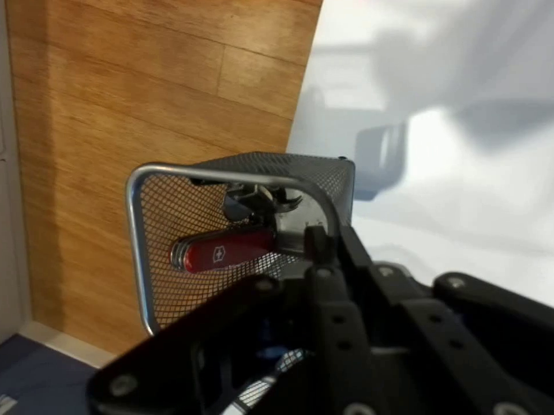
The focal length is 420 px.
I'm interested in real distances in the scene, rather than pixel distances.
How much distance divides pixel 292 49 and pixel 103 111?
0.688 metres

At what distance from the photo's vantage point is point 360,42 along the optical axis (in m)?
0.305

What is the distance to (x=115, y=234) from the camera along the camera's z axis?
1592 mm

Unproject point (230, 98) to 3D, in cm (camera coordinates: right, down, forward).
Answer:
(-13.5, -31.3, 121.4)

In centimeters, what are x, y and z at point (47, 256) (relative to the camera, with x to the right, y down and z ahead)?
(-100.5, 21.3, 179.8)

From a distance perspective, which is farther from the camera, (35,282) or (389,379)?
(35,282)

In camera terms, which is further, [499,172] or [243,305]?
[499,172]

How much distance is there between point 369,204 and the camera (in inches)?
13.40

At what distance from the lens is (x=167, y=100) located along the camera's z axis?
1288mm

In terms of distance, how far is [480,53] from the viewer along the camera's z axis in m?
0.282

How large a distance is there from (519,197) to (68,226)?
5.594 ft

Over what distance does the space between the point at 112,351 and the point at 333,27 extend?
75.34 inches

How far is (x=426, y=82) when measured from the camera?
298mm

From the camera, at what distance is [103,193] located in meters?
1.529

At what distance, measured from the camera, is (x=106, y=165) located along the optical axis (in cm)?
147.4

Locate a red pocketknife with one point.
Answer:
(230, 249)

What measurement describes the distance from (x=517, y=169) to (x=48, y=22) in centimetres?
148.7

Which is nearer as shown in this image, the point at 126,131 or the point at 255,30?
the point at 255,30
